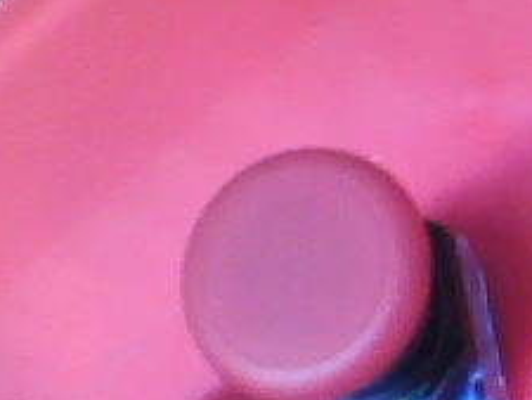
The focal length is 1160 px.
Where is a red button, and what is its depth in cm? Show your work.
Position in the image: (310, 254)
Endpoints: (183, 273), (431, 273)
Size in the image = 431 − 183 = 248 px
Physical size ≈ 3.8 cm
Distance = focal length × physical size / size in the image = 1160 × 3.8 / 248 = 17.8 cm
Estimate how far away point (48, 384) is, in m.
0.26
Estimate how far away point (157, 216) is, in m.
0.26
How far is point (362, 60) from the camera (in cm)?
25.9
